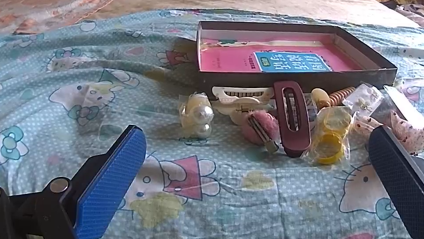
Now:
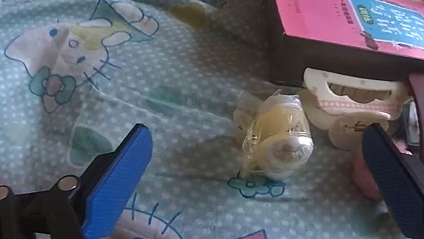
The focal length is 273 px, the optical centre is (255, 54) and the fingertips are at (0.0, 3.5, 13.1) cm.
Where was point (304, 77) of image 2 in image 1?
[212, 90]
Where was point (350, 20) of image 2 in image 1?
[253, 66]
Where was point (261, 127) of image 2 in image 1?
[187, 107]
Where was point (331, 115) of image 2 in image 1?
[227, 105]
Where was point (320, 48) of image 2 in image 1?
[222, 76]
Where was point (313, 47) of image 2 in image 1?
[217, 76]
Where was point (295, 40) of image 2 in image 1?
[203, 73]
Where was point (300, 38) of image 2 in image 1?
[208, 72]
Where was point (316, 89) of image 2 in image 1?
[218, 94]
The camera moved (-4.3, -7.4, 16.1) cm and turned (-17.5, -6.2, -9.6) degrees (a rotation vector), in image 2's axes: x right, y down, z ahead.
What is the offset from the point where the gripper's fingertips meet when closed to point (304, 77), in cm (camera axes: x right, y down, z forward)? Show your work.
In image 1: (212, 90)
Lens distortion: small
Corrected for the turn = (212, 90) rotated by (17.5, 6.2, 9.6) degrees = (243, 1)
Shift in y = 1 - 77 = -76 px
Pixels from centre = 1 - 54 = -53 px
Depth = (focal length * move down - pixels from centre * move ahead) / shift = (273 * (-7.4) - (-53) * 16.1) / (-76) = (-2020.2 - (-853.3)) / (-76) = -1166.9 / (-76) = 15.4 cm
Right of the camera = (x - centre x) * depth / focal length = (304 - 255) * 15.4 / 273 = 2.8 cm
Down from the camera = (y - centre y) * depth / focal length = (77 - 54) * 15.4 / 273 = 1.3 cm
Offset = (right, down, depth) - fingertips = (2.8, 1.3, 15.4) - (0.0, 3.5, 13.1) = (2.8, -2.2, 2.3) cm
Between the fingers? no
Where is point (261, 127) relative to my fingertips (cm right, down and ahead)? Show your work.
In image 1: (187, 107)
Lens distortion: small
Corrected for the turn = (187, 107) rotated by (17.5, 6.2, 9.6) degrees = (217, 14)
Shift in y = 14 - 127 = -113 px
Pixels from centre = 14 - 54 = -40 px
Depth = (focal length * move down - pixels from centre * move ahead) / shift = (273 * (-7.4) - (-40) * 16.1) / (-113) = (-2020.2 - (-644)) / (-113) = -1376.2 / (-113) = 12.2 cm
Right of the camera = (x - centre x) * depth / focal length = (261 - 255) * 12.2 / 273 = 0.3 cm
Down from the camera = (y - centre y) * depth / focal length = (127 - 54) * 12.2 / 273 = 3.3 cm
Offset = (right, down, depth) - fingertips = (0.3, 3.3, 12.2) - (0.0, 3.5, 13.1) = (0.3, -0.2, -0.9) cm
Between the fingers? yes
